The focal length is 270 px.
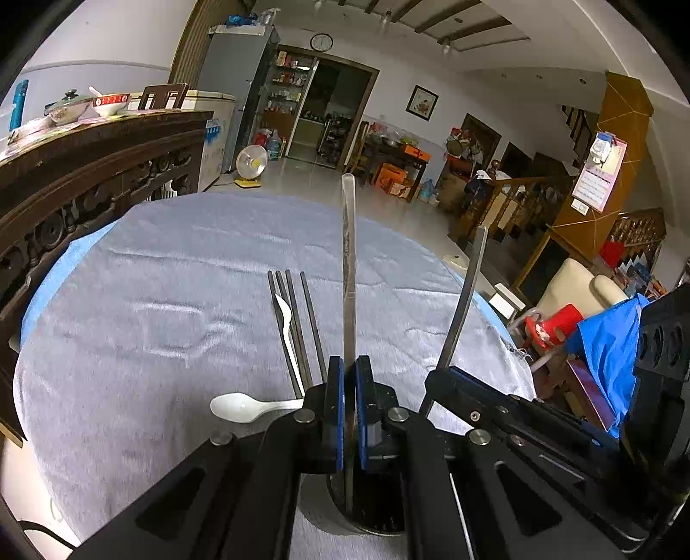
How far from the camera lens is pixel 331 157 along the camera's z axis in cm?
439.6

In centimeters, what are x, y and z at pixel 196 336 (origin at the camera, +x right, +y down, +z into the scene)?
(-16.2, 4.3, 25.7)

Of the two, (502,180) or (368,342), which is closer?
(368,342)

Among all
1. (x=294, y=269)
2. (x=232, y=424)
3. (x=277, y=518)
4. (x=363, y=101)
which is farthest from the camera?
(x=363, y=101)

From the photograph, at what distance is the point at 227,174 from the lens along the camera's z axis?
2479 millimetres

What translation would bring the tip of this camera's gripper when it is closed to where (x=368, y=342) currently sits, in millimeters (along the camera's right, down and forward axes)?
(32, 24, 210)

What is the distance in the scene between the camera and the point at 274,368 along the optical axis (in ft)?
0.869

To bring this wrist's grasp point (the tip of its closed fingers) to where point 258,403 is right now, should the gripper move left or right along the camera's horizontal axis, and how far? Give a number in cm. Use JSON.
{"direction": "left", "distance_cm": 8.0}

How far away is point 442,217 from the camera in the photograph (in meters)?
4.074

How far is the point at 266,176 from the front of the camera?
2.869m

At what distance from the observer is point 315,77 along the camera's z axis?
337.8 cm

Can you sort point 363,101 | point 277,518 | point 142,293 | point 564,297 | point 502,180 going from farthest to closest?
1. point 363,101
2. point 502,180
3. point 564,297
4. point 142,293
5. point 277,518

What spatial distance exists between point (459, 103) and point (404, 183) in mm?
2089

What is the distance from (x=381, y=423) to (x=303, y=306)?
29.2 cm

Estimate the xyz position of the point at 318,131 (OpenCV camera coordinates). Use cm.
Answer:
(-46.5, -305.2, 416.3)

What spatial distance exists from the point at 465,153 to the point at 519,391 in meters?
5.292

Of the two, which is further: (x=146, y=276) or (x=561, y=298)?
(x=561, y=298)

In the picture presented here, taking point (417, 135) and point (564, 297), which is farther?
point (417, 135)

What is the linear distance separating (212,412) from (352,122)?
15.722 feet

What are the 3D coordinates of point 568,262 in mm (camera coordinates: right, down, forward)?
(1595, -251, 1370)

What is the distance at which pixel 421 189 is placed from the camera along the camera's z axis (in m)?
4.487

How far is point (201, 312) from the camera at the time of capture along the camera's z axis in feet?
0.929

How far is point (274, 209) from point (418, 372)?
18.41 inches

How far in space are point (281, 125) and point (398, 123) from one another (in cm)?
201.6

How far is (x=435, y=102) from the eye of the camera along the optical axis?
359.9cm

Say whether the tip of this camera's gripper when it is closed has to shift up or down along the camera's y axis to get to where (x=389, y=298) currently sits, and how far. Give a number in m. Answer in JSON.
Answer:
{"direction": "up", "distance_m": 0.032}

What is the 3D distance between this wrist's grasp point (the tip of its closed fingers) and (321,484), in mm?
136
